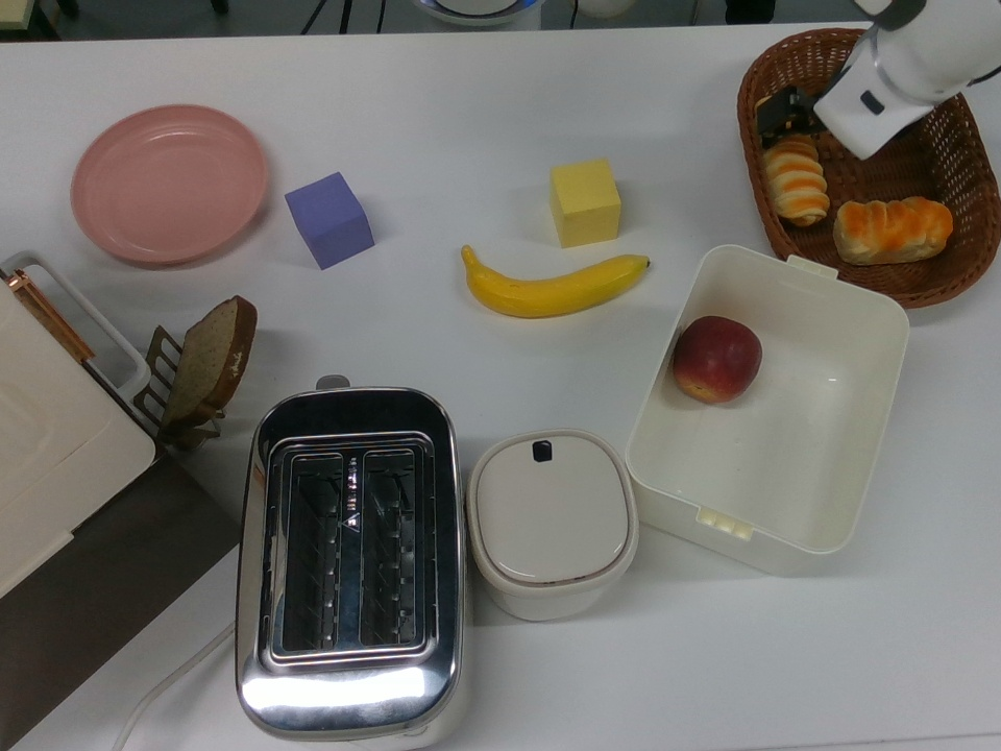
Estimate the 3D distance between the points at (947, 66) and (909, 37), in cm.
3.7
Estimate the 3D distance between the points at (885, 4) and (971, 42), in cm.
6.9
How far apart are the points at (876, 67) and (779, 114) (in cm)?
12.7
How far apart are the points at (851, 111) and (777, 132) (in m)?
0.16
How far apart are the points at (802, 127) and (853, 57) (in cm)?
12.2
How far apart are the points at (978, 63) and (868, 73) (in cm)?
9.6
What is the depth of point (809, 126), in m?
0.89
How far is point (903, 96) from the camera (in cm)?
75.6
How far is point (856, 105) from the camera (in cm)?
76.3
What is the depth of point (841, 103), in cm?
76.3
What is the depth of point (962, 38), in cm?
66.7
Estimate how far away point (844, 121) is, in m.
0.77
